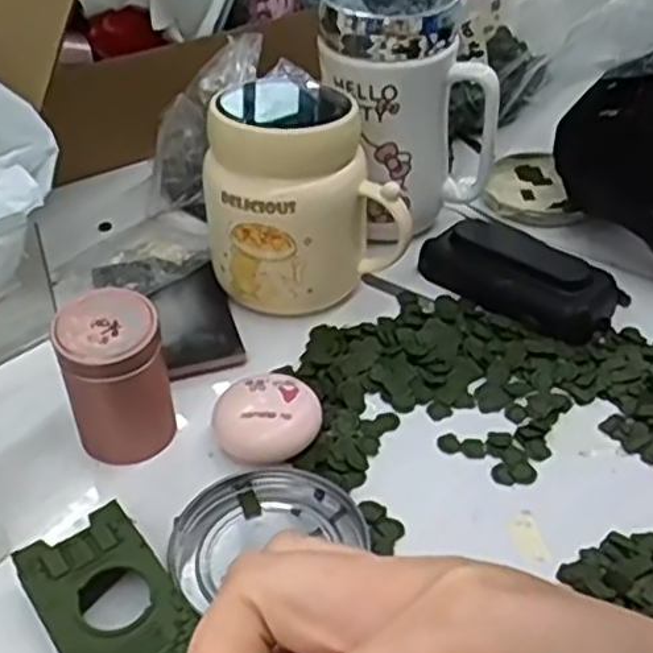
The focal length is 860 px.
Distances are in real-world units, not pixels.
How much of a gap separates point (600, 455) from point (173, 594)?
20.2 cm

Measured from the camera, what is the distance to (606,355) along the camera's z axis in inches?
17.38

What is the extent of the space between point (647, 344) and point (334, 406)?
170 millimetres

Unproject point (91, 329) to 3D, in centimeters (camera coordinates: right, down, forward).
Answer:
(-9.9, 0.1, 36.4)

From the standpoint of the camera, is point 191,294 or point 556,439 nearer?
point 556,439

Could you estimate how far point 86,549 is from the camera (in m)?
0.334

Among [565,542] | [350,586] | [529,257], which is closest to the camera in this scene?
[350,586]

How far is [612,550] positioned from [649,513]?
1.21 inches

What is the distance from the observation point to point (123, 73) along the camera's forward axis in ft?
1.840

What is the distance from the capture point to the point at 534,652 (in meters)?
0.153

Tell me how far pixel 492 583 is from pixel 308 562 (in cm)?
4.1

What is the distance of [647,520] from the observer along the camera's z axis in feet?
1.202

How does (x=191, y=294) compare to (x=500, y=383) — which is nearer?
(x=500, y=383)

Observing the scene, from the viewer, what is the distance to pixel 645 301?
479 millimetres

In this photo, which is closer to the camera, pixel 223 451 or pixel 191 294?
pixel 223 451

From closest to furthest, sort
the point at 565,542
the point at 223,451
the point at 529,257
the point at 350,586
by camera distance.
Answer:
the point at 350,586 → the point at 565,542 → the point at 223,451 → the point at 529,257

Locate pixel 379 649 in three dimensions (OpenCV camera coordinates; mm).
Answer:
(10, 60, 159)

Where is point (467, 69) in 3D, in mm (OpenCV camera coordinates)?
(77, -141, 471)

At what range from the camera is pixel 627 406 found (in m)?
0.416

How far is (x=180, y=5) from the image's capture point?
564 mm

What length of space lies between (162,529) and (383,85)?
0.253m

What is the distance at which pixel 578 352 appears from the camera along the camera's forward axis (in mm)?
443

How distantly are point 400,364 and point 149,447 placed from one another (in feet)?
0.427
